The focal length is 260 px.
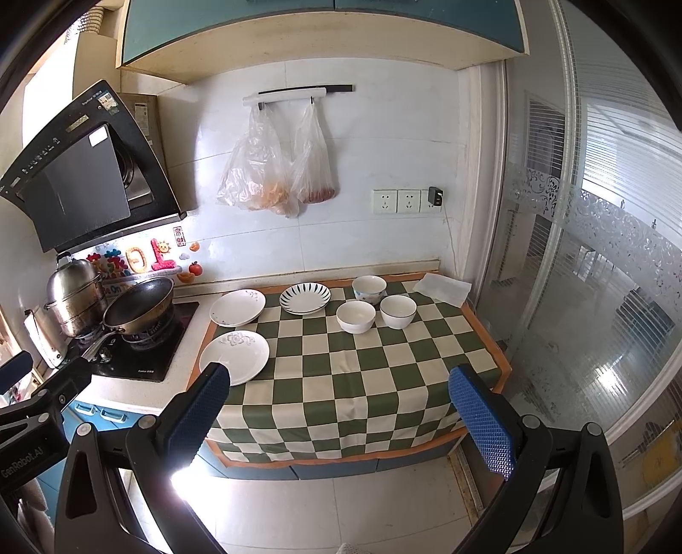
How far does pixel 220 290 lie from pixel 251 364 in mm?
443

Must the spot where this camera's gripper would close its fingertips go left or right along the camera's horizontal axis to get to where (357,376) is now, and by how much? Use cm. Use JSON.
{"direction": "right", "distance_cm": 4.3}

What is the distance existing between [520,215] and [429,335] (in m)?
0.47

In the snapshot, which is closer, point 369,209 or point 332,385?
point 332,385

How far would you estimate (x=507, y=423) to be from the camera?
65mm

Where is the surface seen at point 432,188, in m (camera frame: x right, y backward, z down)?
(0.327, -0.845, -0.359)

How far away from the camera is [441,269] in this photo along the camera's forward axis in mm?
1051

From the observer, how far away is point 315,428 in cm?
58.5

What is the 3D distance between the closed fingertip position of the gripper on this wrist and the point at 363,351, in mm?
598

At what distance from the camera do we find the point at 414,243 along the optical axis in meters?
0.99

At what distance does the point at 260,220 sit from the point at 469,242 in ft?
2.44

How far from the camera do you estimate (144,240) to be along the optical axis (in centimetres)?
83.6

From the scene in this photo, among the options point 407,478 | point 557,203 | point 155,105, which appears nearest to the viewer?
point 557,203

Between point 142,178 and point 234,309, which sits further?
point 234,309

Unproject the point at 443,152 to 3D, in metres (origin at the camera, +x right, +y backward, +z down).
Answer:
(0.369, -0.791, -0.486)

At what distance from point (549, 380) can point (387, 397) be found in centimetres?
49.4

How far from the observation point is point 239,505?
861 mm

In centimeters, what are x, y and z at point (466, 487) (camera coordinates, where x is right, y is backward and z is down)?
(59.2, -86.6, 92.9)

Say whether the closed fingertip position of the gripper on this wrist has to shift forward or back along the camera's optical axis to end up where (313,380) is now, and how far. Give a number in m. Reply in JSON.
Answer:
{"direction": "forward", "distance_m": 0.504}

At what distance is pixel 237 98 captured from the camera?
2.037 feet

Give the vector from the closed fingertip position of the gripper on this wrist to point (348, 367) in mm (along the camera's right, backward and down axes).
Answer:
(22, -535, 166)

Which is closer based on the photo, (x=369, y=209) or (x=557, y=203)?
(x=557, y=203)

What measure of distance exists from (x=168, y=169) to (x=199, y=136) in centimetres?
16.8

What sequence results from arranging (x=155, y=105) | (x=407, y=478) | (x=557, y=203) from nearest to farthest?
(x=557, y=203)
(x=155, y=105)
(x=407, y=478)

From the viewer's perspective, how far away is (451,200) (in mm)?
896

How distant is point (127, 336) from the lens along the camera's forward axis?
663 millimetres

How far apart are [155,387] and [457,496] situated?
1.32 metres
